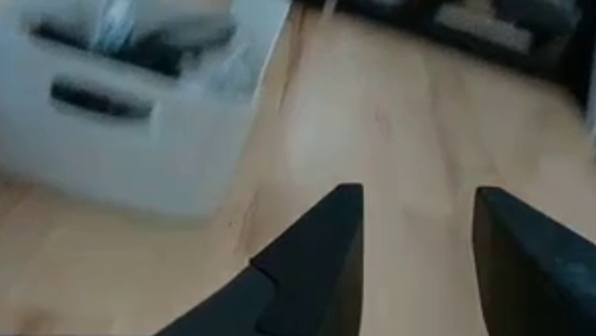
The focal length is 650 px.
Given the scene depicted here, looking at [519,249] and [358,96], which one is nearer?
[519,249]

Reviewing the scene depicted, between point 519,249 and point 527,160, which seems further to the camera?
point 527,160

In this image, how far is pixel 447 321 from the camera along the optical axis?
34.5cm

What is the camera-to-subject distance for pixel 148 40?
41.5 centimetres

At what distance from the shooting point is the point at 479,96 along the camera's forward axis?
25.03 inches

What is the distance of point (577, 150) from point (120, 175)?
17.59 inches

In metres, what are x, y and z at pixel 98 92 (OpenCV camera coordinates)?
(-0.091, -0.035, 0.304)

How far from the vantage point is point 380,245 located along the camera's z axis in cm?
38.4

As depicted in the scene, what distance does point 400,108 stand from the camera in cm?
55.3

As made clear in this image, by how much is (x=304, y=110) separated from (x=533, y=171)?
0.200 m

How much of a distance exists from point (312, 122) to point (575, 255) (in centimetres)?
41.3

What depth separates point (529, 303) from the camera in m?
0.079

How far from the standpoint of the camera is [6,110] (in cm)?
31.5

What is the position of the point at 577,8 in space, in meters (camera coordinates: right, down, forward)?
(0.326, -0.185, 0.706)

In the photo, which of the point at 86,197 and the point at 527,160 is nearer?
the point at 86,197

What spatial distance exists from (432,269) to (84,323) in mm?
192

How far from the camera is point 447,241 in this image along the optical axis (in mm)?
406

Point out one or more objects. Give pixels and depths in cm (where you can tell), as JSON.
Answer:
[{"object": "cables", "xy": [151, 38]}, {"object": "bin", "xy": [126, 134], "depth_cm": 31.3}]
